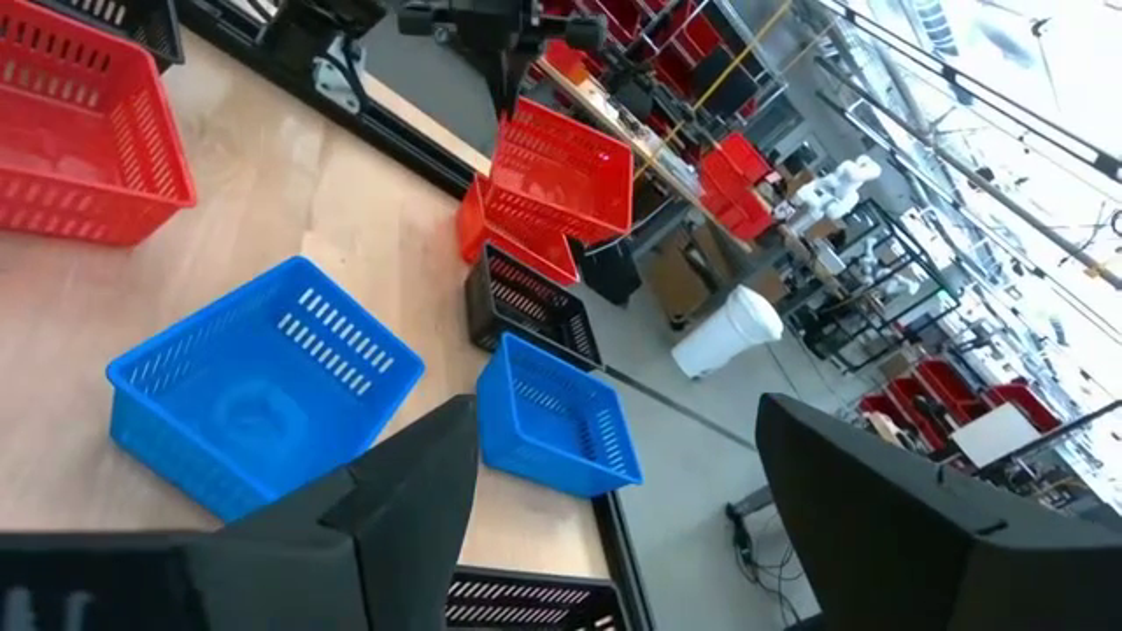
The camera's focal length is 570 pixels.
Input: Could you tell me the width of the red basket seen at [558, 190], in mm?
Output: 175 millimeters
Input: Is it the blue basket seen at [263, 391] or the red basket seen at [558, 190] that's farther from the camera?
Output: The red basket
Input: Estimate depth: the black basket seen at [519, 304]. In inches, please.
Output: 25 inches
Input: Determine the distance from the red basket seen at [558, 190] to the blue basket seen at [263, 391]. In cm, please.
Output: 47 centimeters
